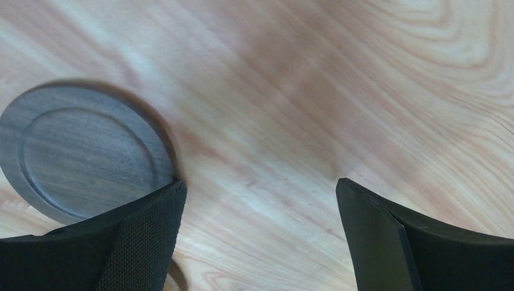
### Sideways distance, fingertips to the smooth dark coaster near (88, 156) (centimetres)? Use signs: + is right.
-9.2

